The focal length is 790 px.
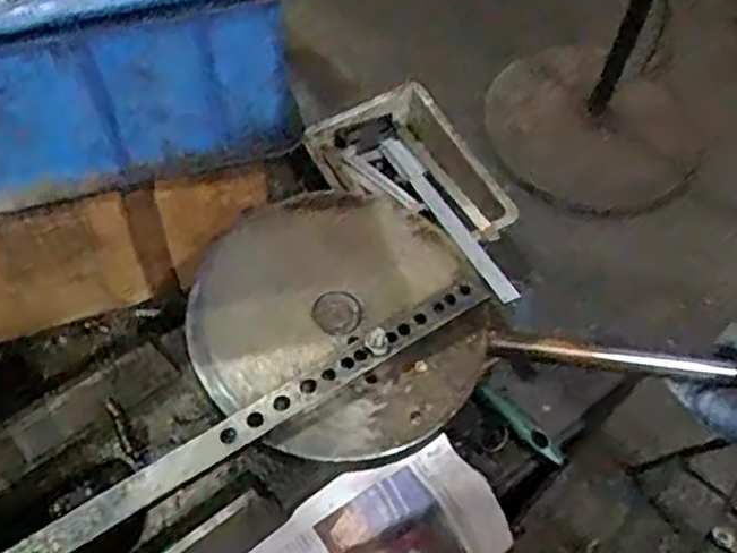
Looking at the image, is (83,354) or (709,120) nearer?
(83,354)

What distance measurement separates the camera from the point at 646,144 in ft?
5.219

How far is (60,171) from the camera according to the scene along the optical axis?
482 millimetres

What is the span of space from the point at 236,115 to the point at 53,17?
0.127 meters

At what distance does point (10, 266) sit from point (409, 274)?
0.285 metres

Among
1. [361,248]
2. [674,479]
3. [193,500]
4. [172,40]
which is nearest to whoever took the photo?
[172,40]

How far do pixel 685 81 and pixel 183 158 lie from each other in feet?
3.726

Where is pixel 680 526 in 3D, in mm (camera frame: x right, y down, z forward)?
(486, 389, 1255)

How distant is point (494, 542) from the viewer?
56.8cm

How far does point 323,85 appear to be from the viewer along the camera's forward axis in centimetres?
151.4

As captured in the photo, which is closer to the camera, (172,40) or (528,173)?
(172,40)

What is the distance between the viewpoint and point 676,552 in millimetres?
1251

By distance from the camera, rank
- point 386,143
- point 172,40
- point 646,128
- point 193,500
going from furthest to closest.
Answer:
point 646,128
point 386,143
point 193,500
point 172,40

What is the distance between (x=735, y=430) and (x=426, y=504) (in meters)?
0.206

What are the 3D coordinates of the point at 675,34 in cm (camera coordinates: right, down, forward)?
(50.9, -40.2, 133.5)

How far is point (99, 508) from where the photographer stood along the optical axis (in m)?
0.423

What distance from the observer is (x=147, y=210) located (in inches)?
21.52

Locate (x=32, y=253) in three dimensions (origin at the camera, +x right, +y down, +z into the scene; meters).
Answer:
(-0.241, -0.017, 0.553)

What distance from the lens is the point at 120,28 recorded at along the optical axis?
0.413 meters

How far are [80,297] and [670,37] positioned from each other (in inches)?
44.03

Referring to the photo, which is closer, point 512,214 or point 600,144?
point 512,214

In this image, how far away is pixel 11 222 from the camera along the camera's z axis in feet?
1.701

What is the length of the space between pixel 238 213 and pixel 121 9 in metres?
0.215
